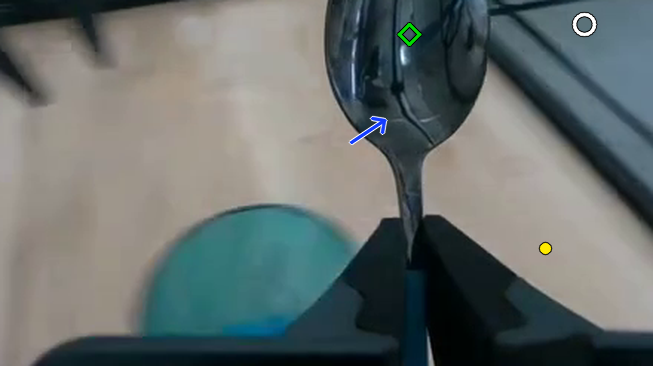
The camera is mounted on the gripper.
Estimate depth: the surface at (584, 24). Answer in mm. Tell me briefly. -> Estimated at 2111 millimetres.
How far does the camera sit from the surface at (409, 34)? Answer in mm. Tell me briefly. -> It's 100 millimetres away.
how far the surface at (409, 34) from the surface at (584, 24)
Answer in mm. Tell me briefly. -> They're about 2434 millimetres apart.
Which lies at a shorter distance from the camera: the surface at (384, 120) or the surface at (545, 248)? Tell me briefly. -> The surface at (384, 120) is closest.
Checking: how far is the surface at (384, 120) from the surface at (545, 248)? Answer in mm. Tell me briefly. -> It comes to 325 millimetres.
